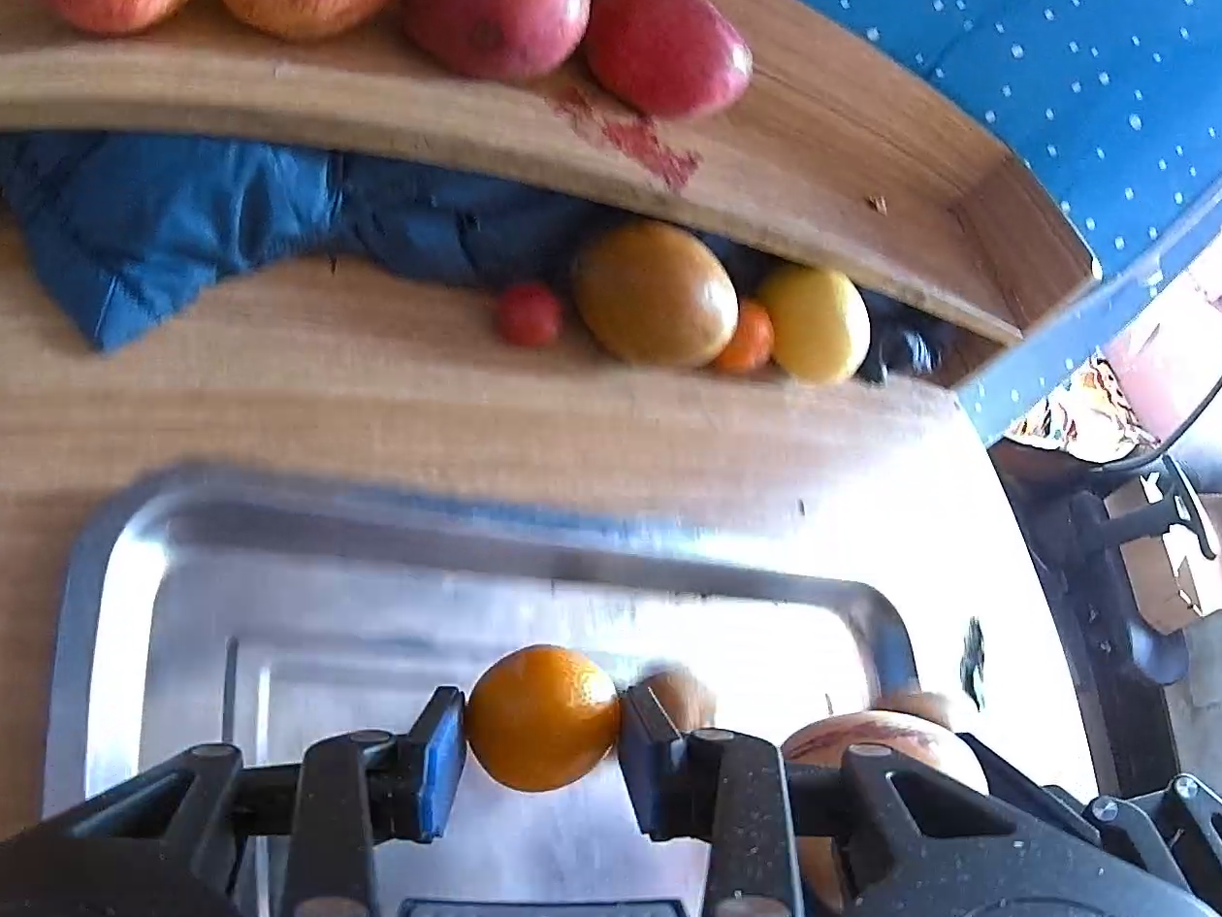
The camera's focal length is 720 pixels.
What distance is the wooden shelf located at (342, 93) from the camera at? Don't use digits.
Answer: nineteen centimetres
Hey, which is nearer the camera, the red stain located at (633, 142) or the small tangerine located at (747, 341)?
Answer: the red stain
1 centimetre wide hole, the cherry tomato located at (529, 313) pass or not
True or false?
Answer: false
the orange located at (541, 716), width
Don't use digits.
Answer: three centimetres
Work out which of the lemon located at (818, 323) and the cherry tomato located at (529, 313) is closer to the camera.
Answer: the cherry tomato
